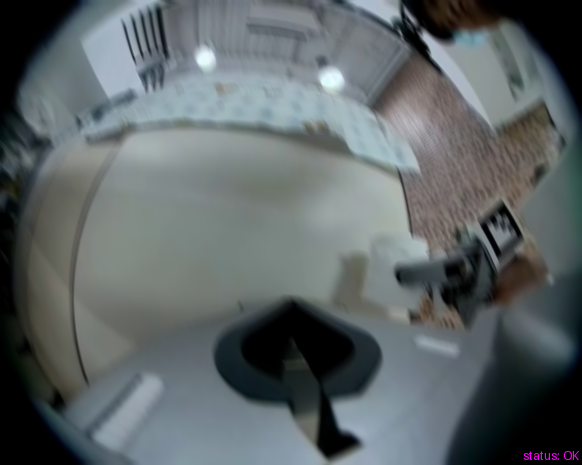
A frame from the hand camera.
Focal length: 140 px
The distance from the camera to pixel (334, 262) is 24.4cm.
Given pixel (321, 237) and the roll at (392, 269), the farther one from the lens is pixel (321, 237).
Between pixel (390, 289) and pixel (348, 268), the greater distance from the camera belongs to pixel (348, 268).
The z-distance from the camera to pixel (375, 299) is 16.2cm.
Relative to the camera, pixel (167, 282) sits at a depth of 17.5cm.
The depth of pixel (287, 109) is 30.9cm.
